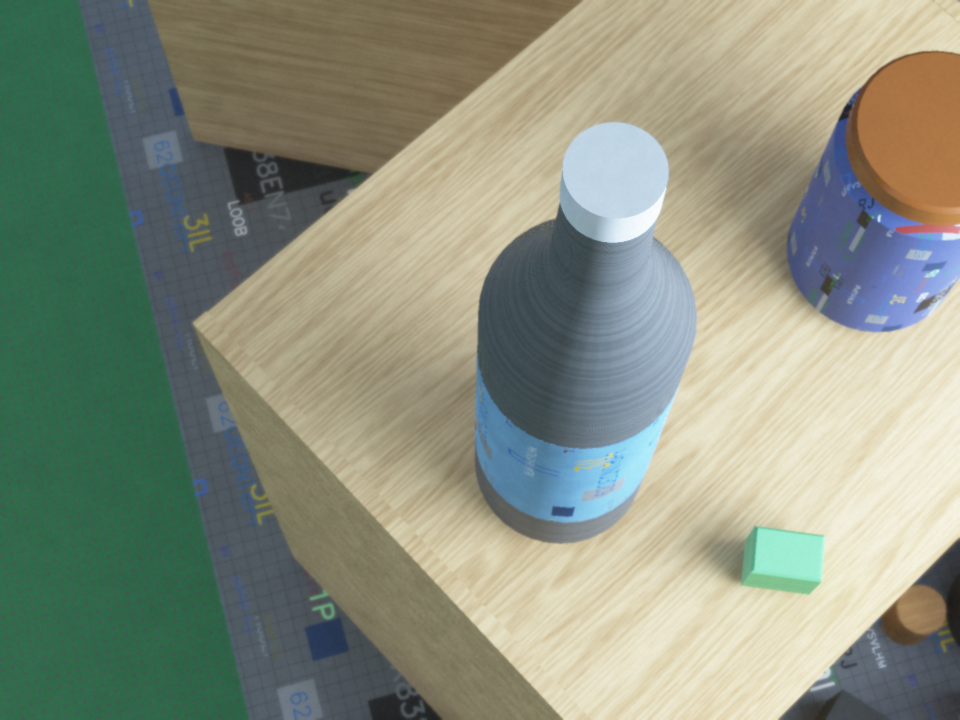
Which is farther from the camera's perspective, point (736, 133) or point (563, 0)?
point (563, 0)

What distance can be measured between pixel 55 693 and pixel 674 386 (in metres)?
1.375

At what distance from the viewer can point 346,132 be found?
128.2cm

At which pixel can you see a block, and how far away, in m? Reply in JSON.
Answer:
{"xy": [783, 560], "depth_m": 0.718}

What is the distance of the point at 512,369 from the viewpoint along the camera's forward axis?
1.875 feet

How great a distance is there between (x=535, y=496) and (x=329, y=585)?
1.701ft

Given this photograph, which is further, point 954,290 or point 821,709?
point 821,709

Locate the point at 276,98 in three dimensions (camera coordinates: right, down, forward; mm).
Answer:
(-151, -194, 1252)

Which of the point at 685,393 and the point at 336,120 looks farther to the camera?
the point at 336,120

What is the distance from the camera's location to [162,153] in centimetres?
135.0

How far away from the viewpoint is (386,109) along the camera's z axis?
4.046ft

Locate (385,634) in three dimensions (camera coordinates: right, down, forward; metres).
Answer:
(-0.061, 0.178, 1.098)

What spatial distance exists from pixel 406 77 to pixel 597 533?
0.524m

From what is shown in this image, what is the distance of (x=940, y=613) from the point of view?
1.185 meters

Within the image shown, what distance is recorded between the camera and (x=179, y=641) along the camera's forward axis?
72.18 inches

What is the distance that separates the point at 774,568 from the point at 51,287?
4.622ft

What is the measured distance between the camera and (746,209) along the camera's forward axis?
80.3 cm

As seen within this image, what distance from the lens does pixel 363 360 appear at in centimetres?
77.7
